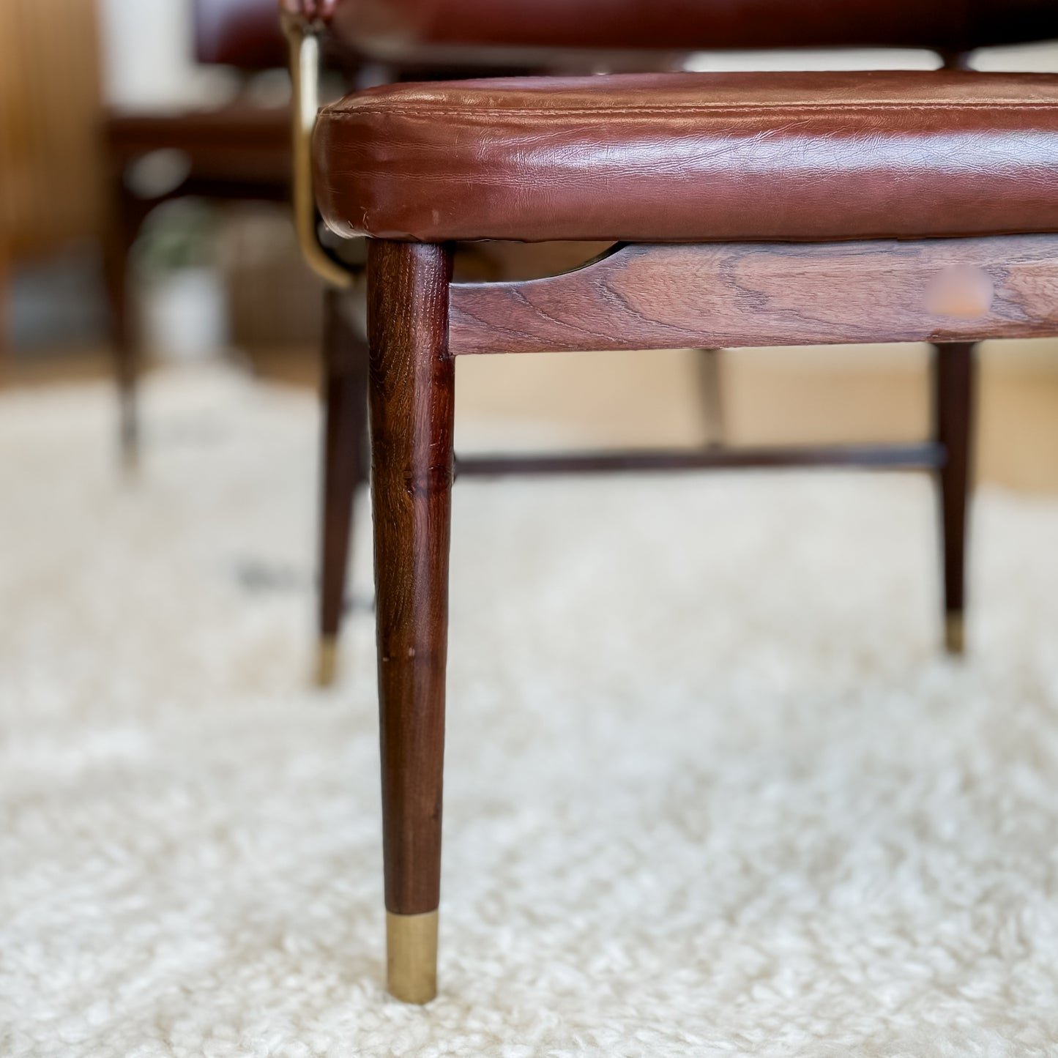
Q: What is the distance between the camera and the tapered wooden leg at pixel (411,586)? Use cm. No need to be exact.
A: 85 cm.
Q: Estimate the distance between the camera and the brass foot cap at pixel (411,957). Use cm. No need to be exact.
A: 89 cm.
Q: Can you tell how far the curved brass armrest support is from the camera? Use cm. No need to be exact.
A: 105 cm.
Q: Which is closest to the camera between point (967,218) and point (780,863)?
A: Point (967,218).
